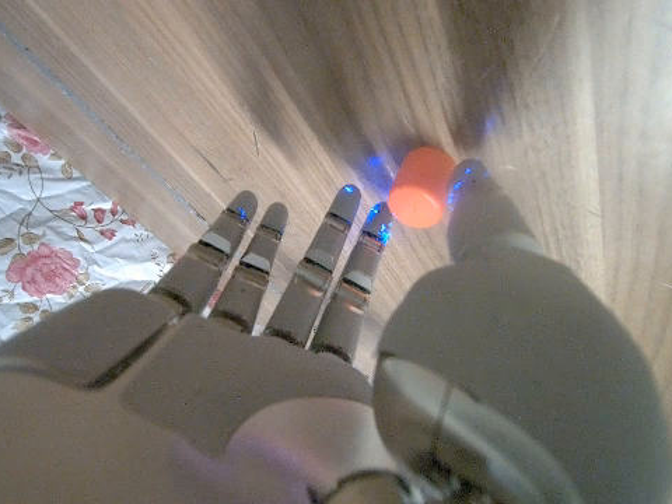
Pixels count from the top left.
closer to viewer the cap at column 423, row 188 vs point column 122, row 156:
The cap at column 423, row 188.
